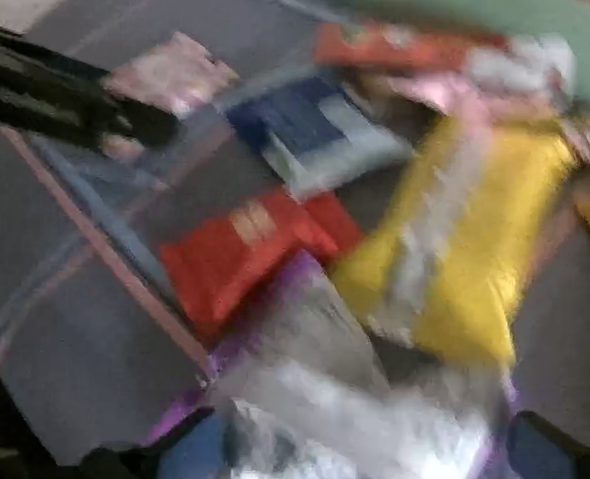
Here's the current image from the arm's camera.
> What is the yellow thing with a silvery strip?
A shiny packet
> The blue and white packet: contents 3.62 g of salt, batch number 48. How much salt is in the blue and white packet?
The blue and white packet contains 3.62 g of salt.
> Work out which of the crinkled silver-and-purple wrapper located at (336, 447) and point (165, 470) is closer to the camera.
point (165, 470)
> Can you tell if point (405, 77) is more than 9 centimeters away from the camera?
yes
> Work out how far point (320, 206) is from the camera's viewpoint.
roughly 20.4 centimeters
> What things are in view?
Several colorful packets and wrappers, plaid cloth, gripper parts
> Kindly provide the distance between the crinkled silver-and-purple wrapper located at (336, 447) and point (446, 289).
roughly 6.7 centimeters
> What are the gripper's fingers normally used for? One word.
Grasping
